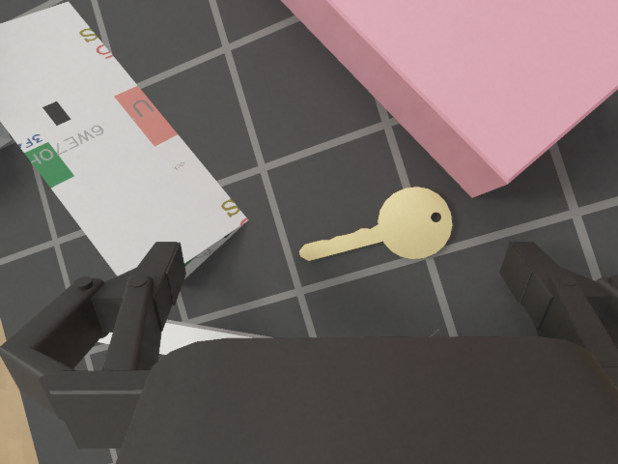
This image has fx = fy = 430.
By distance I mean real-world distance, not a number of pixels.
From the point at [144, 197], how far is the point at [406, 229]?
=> 10.8 cm.
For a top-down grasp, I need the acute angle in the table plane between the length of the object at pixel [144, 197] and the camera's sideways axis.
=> 49°.
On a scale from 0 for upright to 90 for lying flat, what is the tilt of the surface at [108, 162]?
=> 55°.
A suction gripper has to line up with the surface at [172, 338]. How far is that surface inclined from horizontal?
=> 0°.
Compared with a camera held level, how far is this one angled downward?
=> 78°.
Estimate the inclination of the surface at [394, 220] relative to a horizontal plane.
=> 0°.
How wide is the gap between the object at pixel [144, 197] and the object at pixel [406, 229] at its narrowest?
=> 2.7 cm.
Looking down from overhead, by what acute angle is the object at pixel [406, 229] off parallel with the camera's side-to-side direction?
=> 6°.
